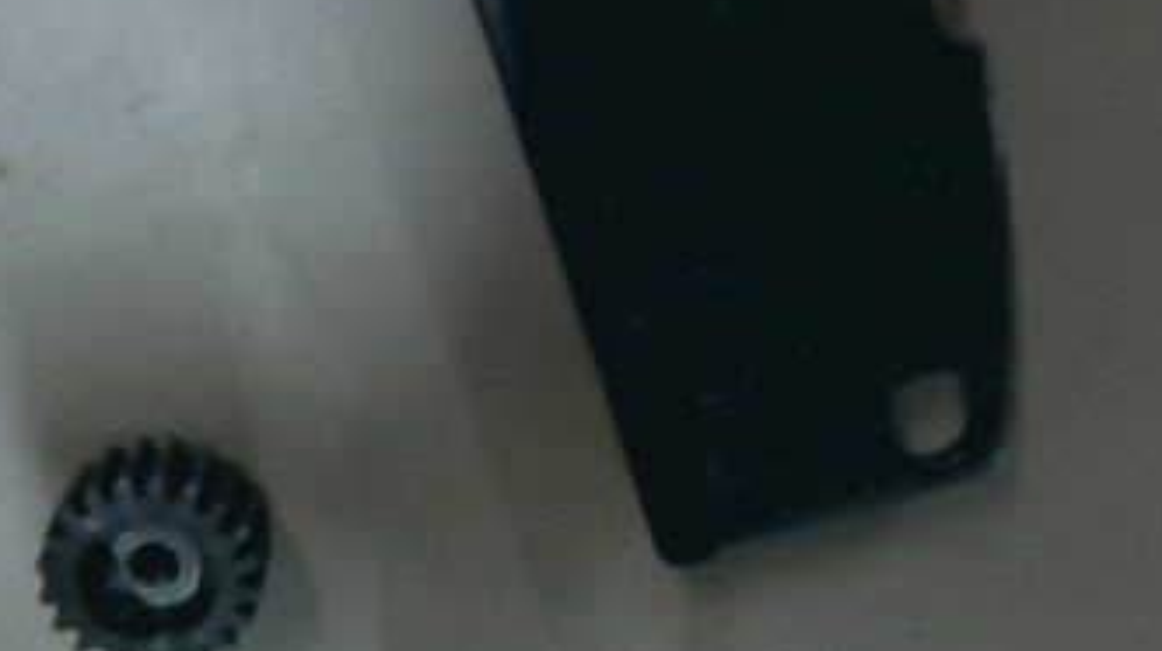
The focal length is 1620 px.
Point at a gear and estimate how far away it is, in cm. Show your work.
Location: (159, 540)
Edge pixels: (54, 515), (259, 596)
Size in pixels = sqrt((259 - 54)^2 + (596 - 515)^2) = 220 px
Physical size: about 2.1 cm
Depth = focal length * physical size / size in pixels = 1620 * 2.1 / 220 = 15.5 cm
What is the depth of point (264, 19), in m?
0.151
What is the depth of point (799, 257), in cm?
14.8
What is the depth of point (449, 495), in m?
0.165
